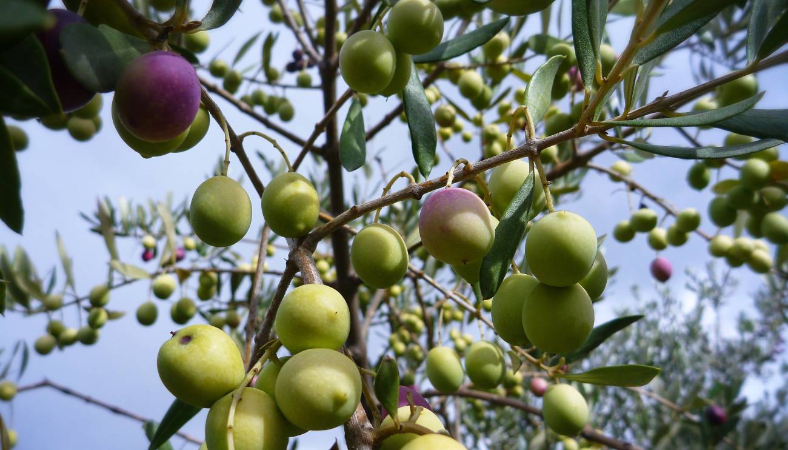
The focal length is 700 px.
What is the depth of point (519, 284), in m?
0.196
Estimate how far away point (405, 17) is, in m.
0.210
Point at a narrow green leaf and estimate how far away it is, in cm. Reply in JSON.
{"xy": [705, 150], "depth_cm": 18.1}
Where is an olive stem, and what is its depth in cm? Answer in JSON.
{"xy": [226, 145], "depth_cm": 19.4}
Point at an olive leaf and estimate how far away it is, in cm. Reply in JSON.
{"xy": [615, 375], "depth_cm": 21.8}
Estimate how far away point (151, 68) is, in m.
0.161
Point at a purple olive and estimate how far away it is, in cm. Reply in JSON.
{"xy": [57, 63], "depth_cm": 15.7}
